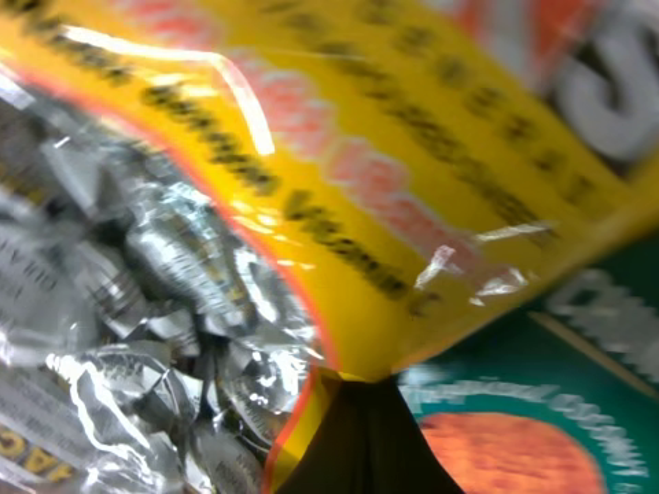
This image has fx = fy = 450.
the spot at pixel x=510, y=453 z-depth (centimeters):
11
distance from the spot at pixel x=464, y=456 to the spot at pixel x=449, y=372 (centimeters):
3
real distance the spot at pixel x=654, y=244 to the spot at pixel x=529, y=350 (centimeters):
3
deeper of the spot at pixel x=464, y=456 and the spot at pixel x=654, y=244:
spot at pixel x=464, y=456
